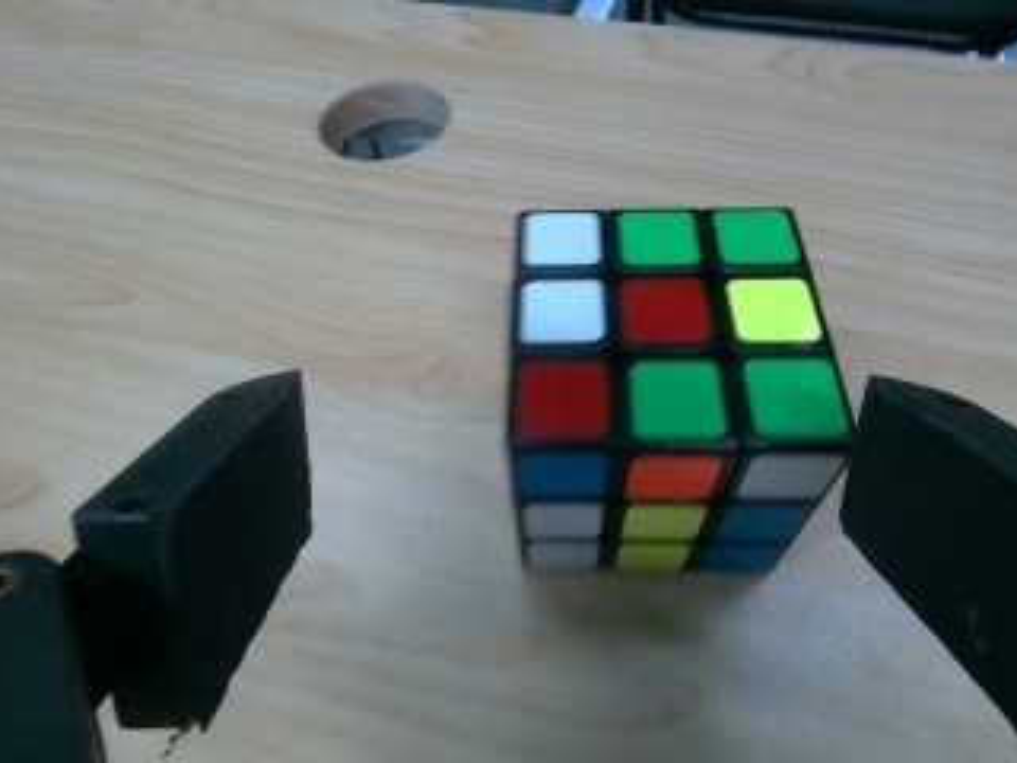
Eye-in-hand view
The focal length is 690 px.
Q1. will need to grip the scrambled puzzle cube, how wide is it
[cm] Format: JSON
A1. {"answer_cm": 5.3}

